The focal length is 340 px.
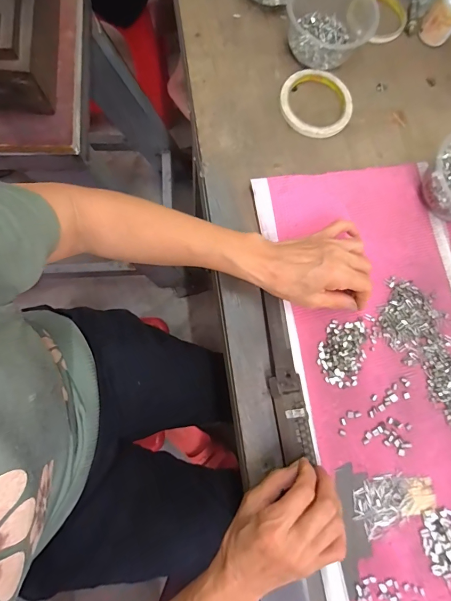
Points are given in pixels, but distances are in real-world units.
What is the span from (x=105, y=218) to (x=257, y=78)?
293 mm

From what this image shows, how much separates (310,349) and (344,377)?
0.159 ft

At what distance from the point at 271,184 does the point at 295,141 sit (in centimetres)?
8.1

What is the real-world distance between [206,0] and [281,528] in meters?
0.635

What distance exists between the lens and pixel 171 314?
1.104 m

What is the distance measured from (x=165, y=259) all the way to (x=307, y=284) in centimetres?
15.0

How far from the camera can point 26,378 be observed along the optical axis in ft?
0.935

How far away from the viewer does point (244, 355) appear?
40.2 centimetres

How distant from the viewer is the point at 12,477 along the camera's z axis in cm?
27.1

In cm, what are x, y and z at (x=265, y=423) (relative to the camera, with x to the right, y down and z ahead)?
(4.4, 13.5, 39.2)

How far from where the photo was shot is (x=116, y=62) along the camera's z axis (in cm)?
65.9

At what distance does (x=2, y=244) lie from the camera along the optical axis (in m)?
0.253

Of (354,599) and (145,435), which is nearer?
(354,599)

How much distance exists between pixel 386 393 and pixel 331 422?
0.237 ft

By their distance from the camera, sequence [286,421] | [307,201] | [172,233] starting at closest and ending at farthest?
[172,233] < [286,421] < [307,201]

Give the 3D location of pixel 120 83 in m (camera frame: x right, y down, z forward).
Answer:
(-0.227, -0.471, 0.712)

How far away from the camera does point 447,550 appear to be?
375mm

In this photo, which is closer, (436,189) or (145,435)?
(436,189)

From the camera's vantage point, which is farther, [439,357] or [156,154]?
[156,154]

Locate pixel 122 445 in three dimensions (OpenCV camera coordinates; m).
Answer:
(-0.159, 0.221, 0.549)

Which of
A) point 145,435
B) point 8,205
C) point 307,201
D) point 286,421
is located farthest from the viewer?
point 145,435

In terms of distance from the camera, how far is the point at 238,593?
31.8 cm

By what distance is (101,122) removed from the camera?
1086 millimetres
